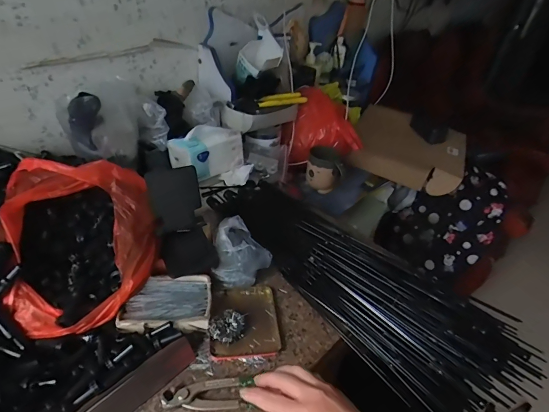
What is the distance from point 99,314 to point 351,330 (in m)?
0.36

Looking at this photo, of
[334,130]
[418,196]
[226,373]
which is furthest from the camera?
[418,196]

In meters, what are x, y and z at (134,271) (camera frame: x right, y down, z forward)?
(-0.197, 0.093, 0.498)

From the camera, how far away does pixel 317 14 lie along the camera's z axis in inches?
44.21

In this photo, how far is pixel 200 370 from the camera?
0.47 m

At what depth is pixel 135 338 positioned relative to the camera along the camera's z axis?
0.47 meters

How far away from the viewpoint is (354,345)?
1.725 feet

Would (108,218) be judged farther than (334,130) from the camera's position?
No

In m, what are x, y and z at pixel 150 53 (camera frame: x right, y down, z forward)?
(-0.281, -0.346, 0.801)

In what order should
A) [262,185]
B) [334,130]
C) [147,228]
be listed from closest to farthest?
1. [147,228]
2. [262,185]
3. [334,130]

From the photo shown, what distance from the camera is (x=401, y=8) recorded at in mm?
1431

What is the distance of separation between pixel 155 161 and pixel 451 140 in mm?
866

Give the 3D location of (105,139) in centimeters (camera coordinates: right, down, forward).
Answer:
(-32.1, -12.6, 67.3)

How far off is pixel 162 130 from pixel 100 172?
0.25 m

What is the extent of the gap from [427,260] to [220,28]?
1.08 meters

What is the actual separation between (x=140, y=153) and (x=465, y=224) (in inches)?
42.29

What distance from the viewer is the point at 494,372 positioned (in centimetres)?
46.9

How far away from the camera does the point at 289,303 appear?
0.58 m

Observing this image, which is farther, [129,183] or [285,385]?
[129,183]

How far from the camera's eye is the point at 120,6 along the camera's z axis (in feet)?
2.31

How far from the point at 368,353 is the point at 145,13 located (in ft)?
2.57

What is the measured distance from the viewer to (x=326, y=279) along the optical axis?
58.0 cm

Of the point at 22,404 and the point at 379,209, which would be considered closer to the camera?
the point at 22,404
